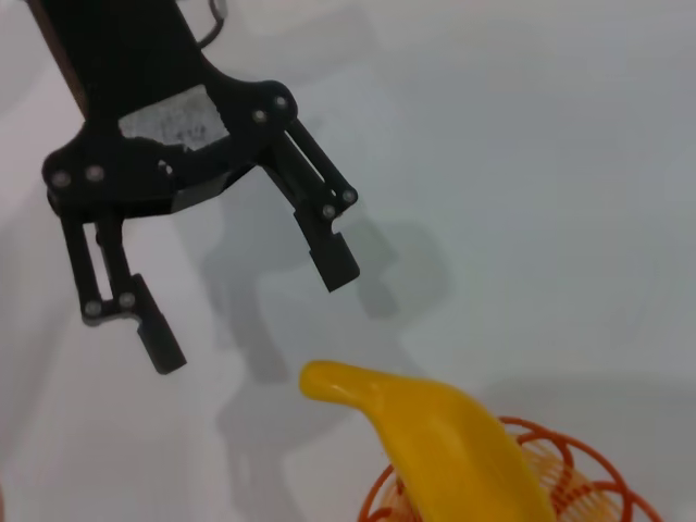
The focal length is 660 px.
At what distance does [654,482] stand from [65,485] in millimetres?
257

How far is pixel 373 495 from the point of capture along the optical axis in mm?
285

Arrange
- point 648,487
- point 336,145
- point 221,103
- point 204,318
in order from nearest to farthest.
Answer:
point 221,103
point 648,487
point 204,318
point 336,145

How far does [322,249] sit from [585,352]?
0.153 meters

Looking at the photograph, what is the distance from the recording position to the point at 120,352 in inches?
12.79

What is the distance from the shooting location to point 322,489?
0.952 feet

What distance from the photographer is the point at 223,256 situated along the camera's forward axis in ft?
1.151

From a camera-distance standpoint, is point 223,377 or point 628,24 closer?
point 223,377

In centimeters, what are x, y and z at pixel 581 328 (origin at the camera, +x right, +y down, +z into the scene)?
(11.1, 3.3, 32.5)

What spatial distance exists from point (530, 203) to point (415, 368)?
0.116 m

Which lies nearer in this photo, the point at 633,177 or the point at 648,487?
the point at 648,487

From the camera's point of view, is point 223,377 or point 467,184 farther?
point 467,184

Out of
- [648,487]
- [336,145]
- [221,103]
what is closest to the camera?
[221,103]

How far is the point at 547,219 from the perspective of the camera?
357 mm

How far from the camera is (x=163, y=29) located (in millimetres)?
221

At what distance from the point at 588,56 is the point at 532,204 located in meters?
0.123

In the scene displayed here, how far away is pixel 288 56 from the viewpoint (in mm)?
423

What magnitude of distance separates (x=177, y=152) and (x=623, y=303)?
0.230 meters

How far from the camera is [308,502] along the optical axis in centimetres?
28.8

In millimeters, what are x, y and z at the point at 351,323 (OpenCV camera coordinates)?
(-2, 31, 329)

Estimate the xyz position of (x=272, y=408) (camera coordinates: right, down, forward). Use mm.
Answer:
(-39, 68, 309)

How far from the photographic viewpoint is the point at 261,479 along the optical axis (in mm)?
293

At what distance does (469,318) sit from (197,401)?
0.452 feet
